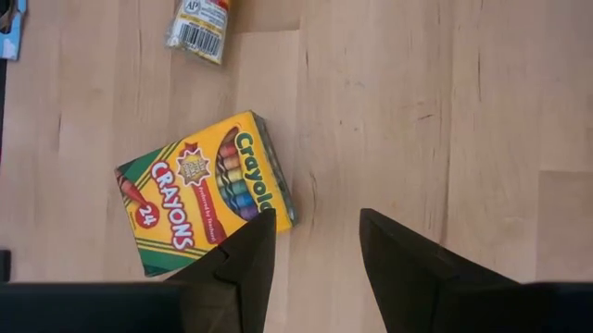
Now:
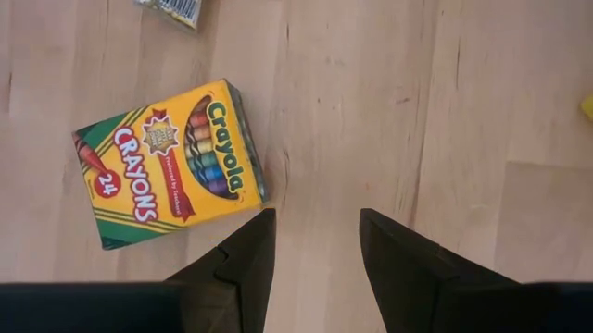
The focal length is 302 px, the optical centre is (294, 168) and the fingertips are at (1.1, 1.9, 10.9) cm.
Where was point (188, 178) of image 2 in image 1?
[221, 205]
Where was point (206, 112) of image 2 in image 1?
[234, 142]
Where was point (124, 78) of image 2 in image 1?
[157, 114]
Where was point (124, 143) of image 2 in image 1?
[161, 176]
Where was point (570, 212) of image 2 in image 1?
out of view
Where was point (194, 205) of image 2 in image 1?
[227, 232]
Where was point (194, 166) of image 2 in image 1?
[225, 195]
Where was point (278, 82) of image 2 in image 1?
[300, 109]
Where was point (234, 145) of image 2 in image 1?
[263, 172]
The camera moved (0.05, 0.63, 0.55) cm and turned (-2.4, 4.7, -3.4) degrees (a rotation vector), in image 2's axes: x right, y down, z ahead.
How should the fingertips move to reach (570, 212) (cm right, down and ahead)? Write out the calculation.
Match in image 1: out of view, so can't triangulate
Estimated depth ≈ 16.5 cm
Right of the camera ≈ 15.3 cm
Down from the camera ≈ 2.4 cm
Offset = (right, down, depth) − fingertips = (15.3, 2.4, 16.5) − (1.1, 1.9, 10.9) = (14.2, 0.5, 5.6) cm
Is that point where the fingertips would close? no
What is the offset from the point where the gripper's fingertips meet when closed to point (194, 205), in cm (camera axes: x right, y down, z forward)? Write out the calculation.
Match in image 1: (227, 232)
Lens distortion: small
Without the rotation = (227, 232) rotated by (2.4, -4.7, 3.4) degrees = (198, 215)
Shift in y = 215 − 205 = 10 px
Pixels from centre = 215 − 168 = 47 px
Depth = (focal length × move down − pixels from centre × move ahead) ÷ shift = (302 × 0.63 − 47 × 0.55) ÷ 10 = (190.26 − 25.85) ÷ 10 = 164.41 ÷ 10 = 16.4 cm
Right of the camera = (x − centre x) × depth ÷ focal length = (194 − 294) × 16.4 ÷ 302 = -5.4 cm
Down from the camera = (y − centre y) × depth ÷ focal length = (205 − 168) × 16.4 ÷ 302 = 2.0 cm
Offset = (right, down, depth) − fingertips = (-5.4, 2.0, 16.4) − (1.1, 1.9, 10.9) = (-6.5, 0.1, 5.5) cm
Is that point where the fingertips would close? no
